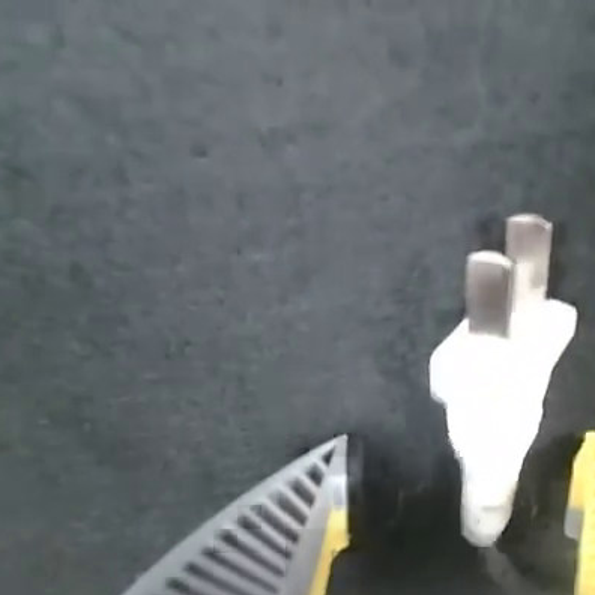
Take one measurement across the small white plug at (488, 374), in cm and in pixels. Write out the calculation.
Physical span: about 2.0 cm
Opposite edges: (432, 354), (544, 394)
Span in the image = sqrt((544 - 432)^2 + (394 - 354)^2) = 119 px
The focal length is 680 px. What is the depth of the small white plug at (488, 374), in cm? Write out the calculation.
Depth = focal length * physical span / span in the image = 680 * 2.0 / 119 = 11.4 cm
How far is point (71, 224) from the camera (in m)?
0.10
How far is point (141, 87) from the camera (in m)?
0.10
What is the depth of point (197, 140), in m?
0.10
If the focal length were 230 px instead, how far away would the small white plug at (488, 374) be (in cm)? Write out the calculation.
Depth = focal length * physical span / span in the image = 230 * 2.0 / 119 = 3.9 cm
